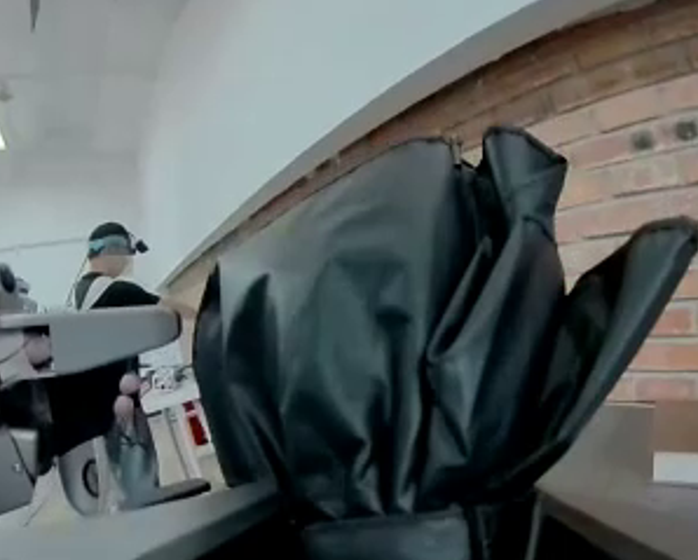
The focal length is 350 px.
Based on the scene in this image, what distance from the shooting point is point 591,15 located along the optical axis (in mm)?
416

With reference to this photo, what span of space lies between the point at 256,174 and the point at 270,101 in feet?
0.81

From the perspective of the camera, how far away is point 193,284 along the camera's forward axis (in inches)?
102.99

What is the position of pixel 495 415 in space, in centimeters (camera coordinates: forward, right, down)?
(6.8, 3.1, 3.0)

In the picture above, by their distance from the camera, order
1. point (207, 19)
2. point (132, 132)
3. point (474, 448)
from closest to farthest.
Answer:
1. point (474, 448)
2. point (207, 19)
3. point (132, 132)

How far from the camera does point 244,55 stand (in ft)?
3.86

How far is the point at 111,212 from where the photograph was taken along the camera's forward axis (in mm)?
3477

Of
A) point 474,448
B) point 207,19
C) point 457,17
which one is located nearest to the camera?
point 474,448

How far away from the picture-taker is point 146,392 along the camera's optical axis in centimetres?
132.1

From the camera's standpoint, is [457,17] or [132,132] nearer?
[457,17]

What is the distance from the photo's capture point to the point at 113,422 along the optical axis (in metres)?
0.20

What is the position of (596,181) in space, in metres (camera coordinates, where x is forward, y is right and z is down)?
(0.480, 0.396, -0.170)

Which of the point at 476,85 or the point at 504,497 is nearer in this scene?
the point at 504,497

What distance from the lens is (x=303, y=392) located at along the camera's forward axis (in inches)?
2.98

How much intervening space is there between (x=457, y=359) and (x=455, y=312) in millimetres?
11

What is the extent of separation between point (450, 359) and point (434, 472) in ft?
0.08

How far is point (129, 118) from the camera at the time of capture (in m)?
3.06

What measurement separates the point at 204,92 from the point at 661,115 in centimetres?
175.6

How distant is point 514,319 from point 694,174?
22.04 inches

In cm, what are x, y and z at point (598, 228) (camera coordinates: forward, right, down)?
(48.7, 40.4, -9.2)

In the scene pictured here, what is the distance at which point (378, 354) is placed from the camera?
0.07m

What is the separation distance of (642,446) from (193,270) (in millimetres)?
2711

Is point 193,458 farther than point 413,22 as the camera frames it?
Yes
